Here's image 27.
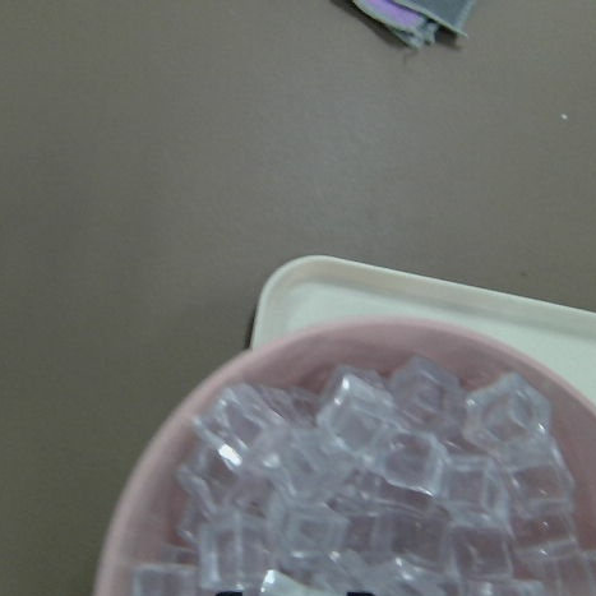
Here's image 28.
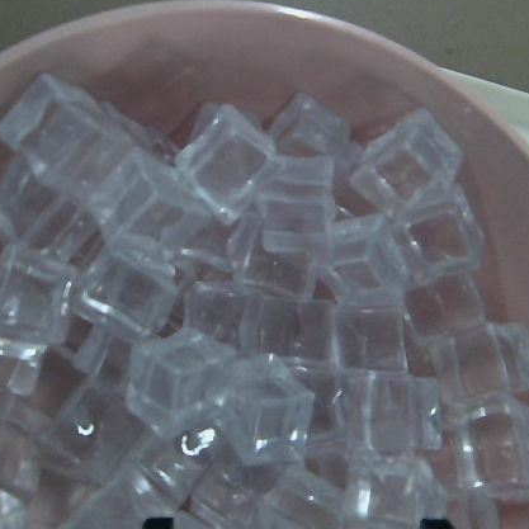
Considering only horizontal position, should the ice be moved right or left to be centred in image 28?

right

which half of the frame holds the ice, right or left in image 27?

right

